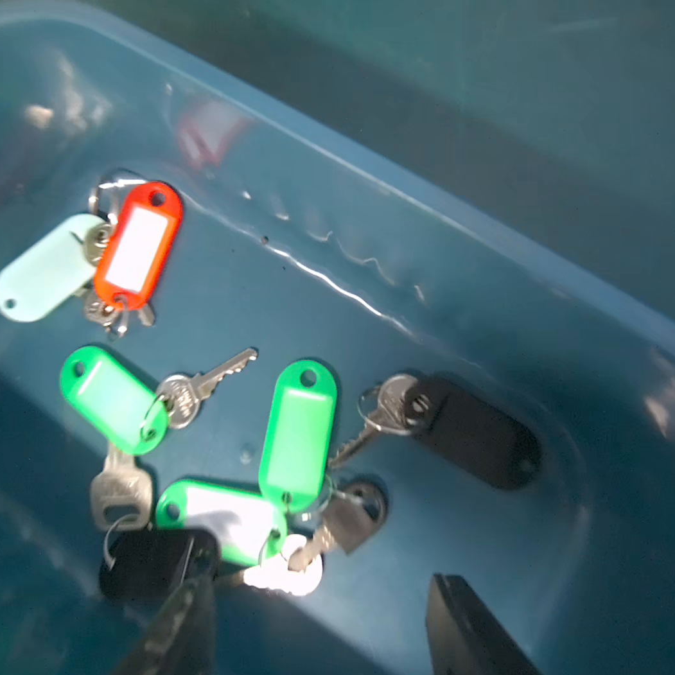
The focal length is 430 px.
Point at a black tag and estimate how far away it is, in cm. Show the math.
Pixel: (472, 435)
Edge pixels: (406, 394), (535, 473)
Apparent span = sqrt((535 - 406)^2 + (473 - 394)^2) = 151 px
Real span: about 4.9 cm
Distance from the camera = focal length * real span / apparent span = 430 * 4.9 / 151 = 14.0 cm
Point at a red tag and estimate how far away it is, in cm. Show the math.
Pixel: (151, 218)
Edge pixels: (116, 301), (164, 184)
Apparent span = sqrt((164 - 116)^2 + (301 - 184)^2) = 126 px
Real span: about 4.5 cm
Distance from the camera = focal length * real span / apparent span = 430 * 4.5 / 126 = 15.4 cm
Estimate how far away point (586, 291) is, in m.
0.100
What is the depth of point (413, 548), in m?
0.147
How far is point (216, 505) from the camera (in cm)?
15.0
